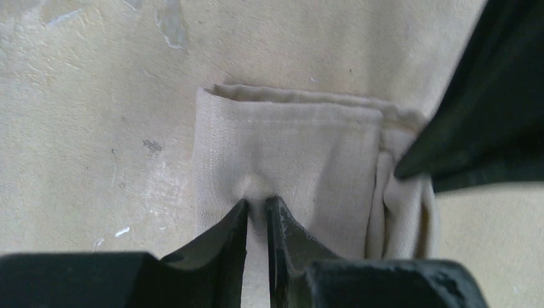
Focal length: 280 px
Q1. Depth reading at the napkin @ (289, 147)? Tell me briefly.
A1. Roughly 14.6 cm.

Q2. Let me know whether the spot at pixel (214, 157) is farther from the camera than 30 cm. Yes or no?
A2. No.

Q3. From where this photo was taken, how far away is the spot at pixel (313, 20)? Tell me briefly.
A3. That's 13.8 cm.

